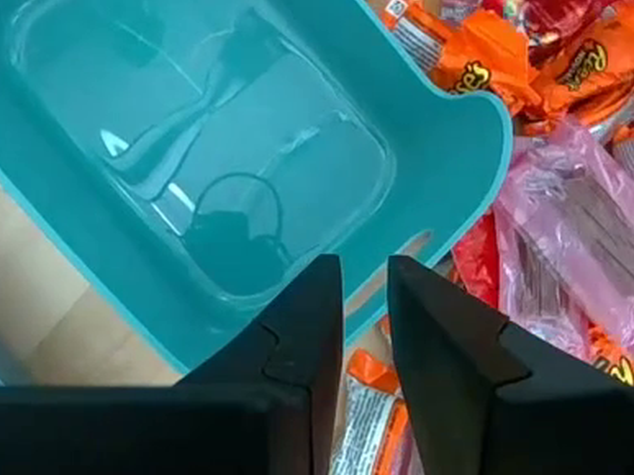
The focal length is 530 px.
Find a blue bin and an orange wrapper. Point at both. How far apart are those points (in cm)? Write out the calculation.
Blue bin: at (146, 49), depth ≈ 24.5 cm
Orange wrapper: at (626, 45), depth ≈ 25.7 cm
Difference in the image plane ≈ 23.0 cm
Depth difference = 25.7 − 24.5 = 1.2 cm
Straight-line distance = √(difference in the image plane² + depth difference²) = √(23.0² + 1.2²) = 23.0 cm
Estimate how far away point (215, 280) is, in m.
0.238
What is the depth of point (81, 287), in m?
0.231
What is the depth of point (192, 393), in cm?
3.4
